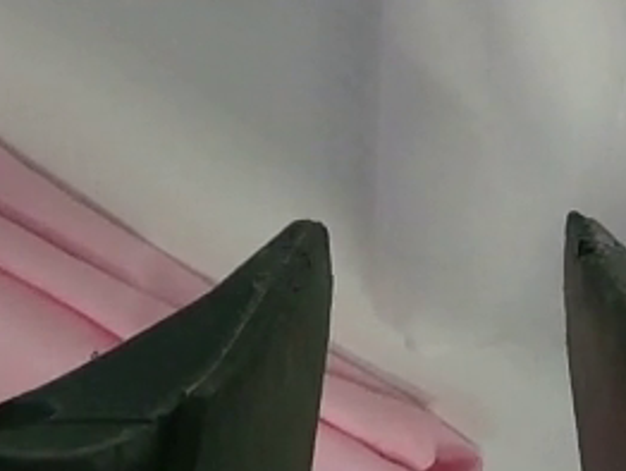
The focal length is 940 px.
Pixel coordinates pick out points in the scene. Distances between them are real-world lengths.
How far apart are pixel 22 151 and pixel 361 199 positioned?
0.08 meters

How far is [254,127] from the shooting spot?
20.9 cm

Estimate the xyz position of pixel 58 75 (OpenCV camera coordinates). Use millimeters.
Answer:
(-55, -36, 211)

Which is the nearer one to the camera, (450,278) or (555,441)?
(450,278)

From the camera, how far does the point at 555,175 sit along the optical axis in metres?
0.20

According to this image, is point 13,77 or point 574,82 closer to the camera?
point 574,82

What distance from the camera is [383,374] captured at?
255 mm

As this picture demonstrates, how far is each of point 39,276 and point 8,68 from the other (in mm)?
49

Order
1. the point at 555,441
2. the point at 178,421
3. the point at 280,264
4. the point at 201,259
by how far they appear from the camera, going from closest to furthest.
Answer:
the point at 178,421, the point at 280,264, the point at 201,259, the point at 555,441

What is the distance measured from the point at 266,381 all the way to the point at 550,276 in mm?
130

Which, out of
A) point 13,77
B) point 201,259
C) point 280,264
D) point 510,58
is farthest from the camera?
point 201,259

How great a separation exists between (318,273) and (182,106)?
0.09 m

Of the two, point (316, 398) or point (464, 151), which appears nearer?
point (316, 398)

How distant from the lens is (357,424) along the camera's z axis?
0.837 ft

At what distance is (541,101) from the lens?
184 mm

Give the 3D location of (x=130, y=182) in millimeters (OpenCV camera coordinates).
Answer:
(-43, -13, 229)

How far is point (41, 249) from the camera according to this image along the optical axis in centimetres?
22.9

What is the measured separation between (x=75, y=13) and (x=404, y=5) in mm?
70

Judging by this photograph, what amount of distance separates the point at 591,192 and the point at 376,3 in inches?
2.45

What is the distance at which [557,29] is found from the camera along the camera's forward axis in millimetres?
172

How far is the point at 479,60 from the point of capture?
181 millimetres

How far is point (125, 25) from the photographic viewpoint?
198 millimetres

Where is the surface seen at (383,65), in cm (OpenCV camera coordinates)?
(1.4, -3.5, 18.9)
